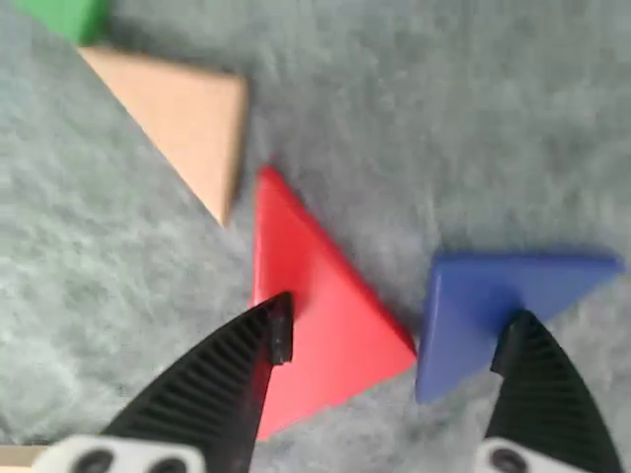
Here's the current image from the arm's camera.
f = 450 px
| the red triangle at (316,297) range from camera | 12.1 centimeters |
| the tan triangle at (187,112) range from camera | 9.7 centimeters |
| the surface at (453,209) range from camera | 11.2 centimeters |
